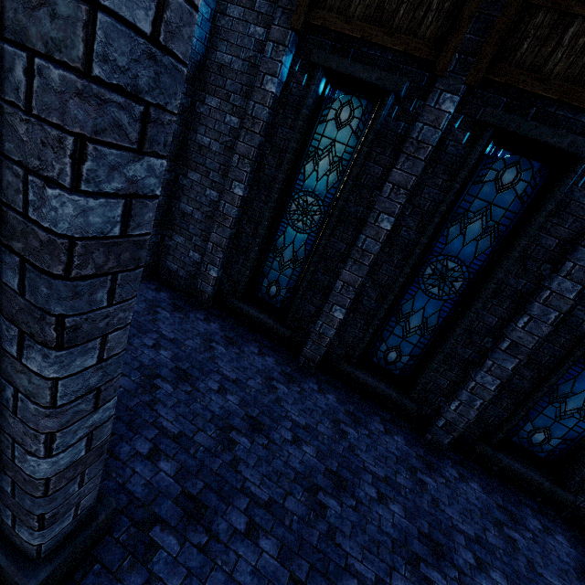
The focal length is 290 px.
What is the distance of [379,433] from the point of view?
18.5 ft

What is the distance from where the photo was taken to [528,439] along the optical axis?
18.6 feet

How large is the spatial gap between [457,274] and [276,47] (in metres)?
5.21

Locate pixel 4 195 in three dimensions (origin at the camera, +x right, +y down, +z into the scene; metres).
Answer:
(-1.25, -0.42, 1.27)

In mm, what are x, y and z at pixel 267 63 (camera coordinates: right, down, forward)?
(-453, -4128, 5273)

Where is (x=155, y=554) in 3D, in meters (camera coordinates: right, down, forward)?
(-1.35, 2.59, 2.89)

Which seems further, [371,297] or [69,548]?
[371,297]

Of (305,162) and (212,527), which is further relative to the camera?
(305,162)

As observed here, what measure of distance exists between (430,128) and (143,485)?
6.33 m

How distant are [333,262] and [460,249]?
233 centimetres

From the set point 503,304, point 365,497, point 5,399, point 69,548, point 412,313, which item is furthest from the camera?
point 412,313

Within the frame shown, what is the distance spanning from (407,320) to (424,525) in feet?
10.9

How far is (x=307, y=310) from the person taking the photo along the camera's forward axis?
6453mm

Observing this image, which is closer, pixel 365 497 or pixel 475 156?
pixel 365 497

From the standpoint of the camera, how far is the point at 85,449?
2004 millimetres

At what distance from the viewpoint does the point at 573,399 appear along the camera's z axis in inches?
207

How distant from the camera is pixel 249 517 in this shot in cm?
350

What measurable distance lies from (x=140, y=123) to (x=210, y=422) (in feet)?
13.8

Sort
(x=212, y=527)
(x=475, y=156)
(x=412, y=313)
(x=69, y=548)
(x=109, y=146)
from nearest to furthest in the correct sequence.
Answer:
(x=109, y=146) < (x=69, y=548) < (x=212, y=527) < (x=475, y=156) < (x=412, y=313)

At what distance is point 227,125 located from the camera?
5891 millimetres

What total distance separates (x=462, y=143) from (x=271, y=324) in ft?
16.0

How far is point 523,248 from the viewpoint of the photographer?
4.70 meters

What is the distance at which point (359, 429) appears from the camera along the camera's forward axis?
554 cm
